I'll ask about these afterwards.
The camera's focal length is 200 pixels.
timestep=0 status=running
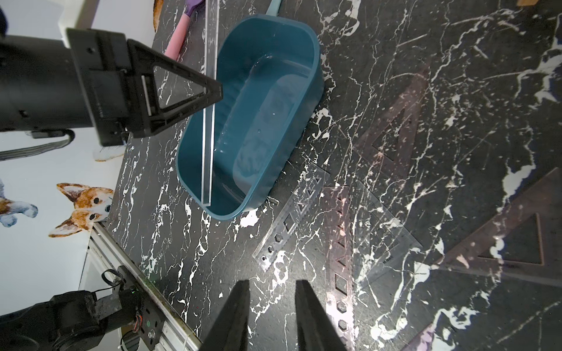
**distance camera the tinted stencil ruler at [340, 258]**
24 centimetres.

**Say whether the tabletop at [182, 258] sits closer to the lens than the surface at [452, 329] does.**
No.

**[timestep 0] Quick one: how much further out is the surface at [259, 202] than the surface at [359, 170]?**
4 centimetres.

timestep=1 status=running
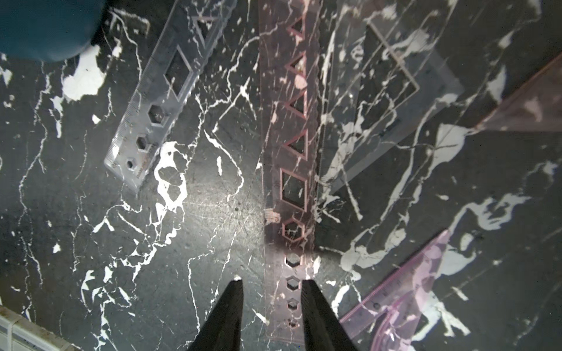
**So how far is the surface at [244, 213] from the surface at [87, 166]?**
12 centimetres.

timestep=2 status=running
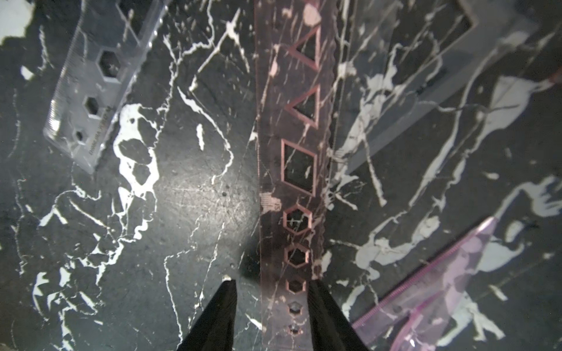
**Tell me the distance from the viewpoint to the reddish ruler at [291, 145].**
9 centimetres.

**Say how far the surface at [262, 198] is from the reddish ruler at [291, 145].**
3 centimetres.

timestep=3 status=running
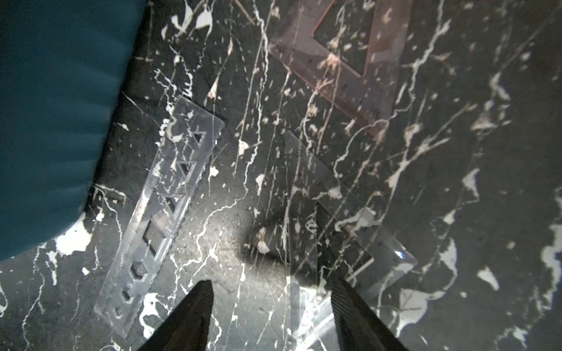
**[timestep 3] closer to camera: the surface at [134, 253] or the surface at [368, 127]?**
The surface at [368, 127].

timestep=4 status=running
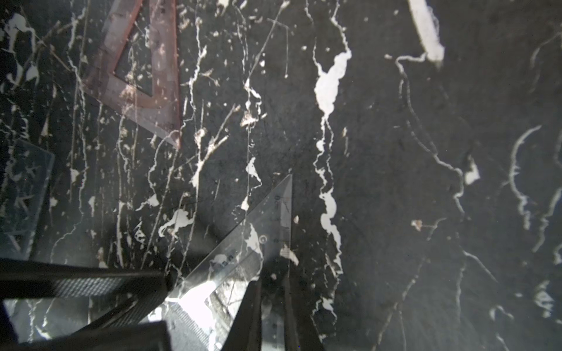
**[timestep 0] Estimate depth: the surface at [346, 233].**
24 centimetres.

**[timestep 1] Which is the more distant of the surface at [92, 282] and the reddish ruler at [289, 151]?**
The surface at [92, 282].

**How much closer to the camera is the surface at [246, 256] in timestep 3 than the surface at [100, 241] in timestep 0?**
44 centimetres.

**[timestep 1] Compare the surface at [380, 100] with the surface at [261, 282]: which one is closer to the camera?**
The surface at [380, 100].

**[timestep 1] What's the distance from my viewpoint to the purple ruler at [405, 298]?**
12 centimetres.

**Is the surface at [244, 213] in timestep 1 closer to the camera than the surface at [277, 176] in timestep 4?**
No.

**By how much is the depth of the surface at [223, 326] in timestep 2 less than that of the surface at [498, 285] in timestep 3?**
2 centimetres.

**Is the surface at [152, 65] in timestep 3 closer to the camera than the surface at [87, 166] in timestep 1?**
Yes.

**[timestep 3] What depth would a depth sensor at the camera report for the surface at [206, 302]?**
9 centimetres.

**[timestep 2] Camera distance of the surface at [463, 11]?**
7 centimetres.

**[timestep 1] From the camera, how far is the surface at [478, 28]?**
9 centimetres.

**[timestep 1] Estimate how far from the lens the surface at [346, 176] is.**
11 centimetres.

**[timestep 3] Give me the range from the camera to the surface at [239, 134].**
11 centimetres.

